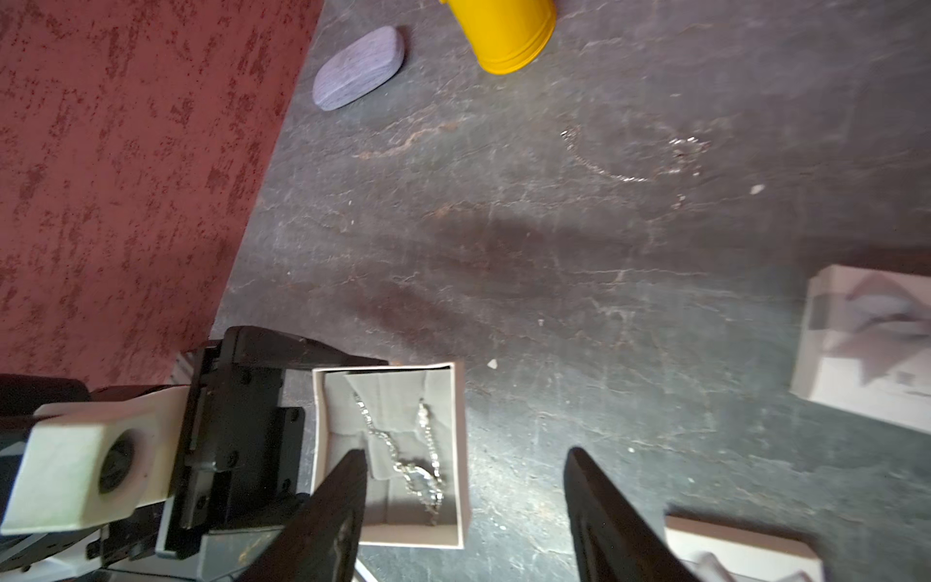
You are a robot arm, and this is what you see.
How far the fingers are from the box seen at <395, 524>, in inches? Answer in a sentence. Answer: From the fingertips, the distance to the box seen at <395, 524> comes to 3.5 inches.
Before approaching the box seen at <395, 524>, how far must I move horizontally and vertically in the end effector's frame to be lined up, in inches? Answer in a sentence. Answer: The sideways and vertical offset from the gripper's axis to the box seen at <395, 524> is 1.2 inches left and 3.0 inches down.
